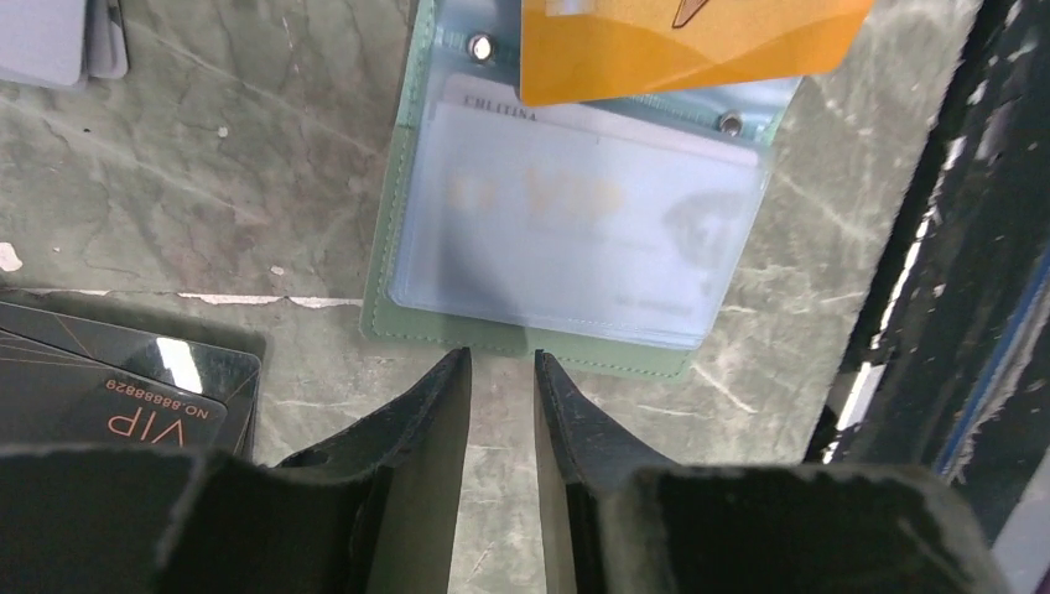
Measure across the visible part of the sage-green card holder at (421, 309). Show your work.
True span ~ 10.0 cm
Edges: (389, 158), (748, 229)
Apparent span = sqrt((748 - 389)**2 + (229 - 158)**2) = 366 px
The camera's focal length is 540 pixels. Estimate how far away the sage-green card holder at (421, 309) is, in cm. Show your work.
Distance = focal length * true span / apparent span = 540 * 10.0 / 366 = 14.8 cm
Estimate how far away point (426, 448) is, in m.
0.084
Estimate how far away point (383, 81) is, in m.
0.130
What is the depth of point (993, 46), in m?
0.161
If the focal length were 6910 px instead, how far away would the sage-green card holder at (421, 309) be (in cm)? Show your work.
Distance = focal length * true span / apparent span = 6910 * 10.0 / 366 = 188.8 cm
